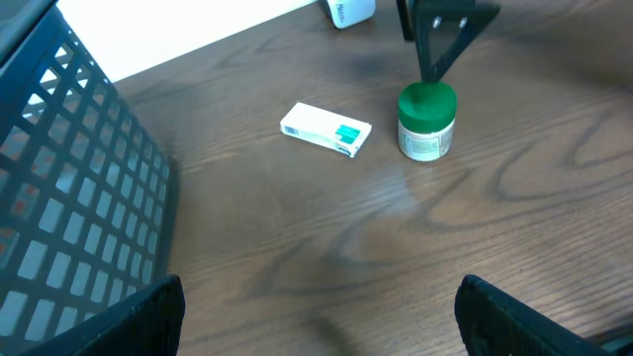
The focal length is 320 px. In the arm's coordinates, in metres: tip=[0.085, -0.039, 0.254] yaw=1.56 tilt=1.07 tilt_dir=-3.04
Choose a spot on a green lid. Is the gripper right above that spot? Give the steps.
Green lid: at (427, 100)
Where the gripper would land: below the picture
Error right in the picture ≈ 0.090 m
Error up in the picture ≈ 0.256 m
Picture right, in the arm's axes = (cos(yaw), sin(yaw)) = (cos(1.56), sin(1.56)) = (0.011, 1.000)
Picture up, in the arm's axes = (-sin(yaw), cos(yaw)) = (-1.000, 0.011)
Move = error right × picture right + error up × picture up = 0.090 × (0.011, 1.000) + 0.256 × (-1.000, 0.011) = (-0.255, 0.093) m
Target = tip + move = (0.085, -0.039) + (-0.255, 0.093) = (-0.170, 0.054) m
Length of the move = √((-0.255)² + 0.093²) = 0.271 m
Lined up (within 0.02 m)? 0.271 ≥ 0.02, so no
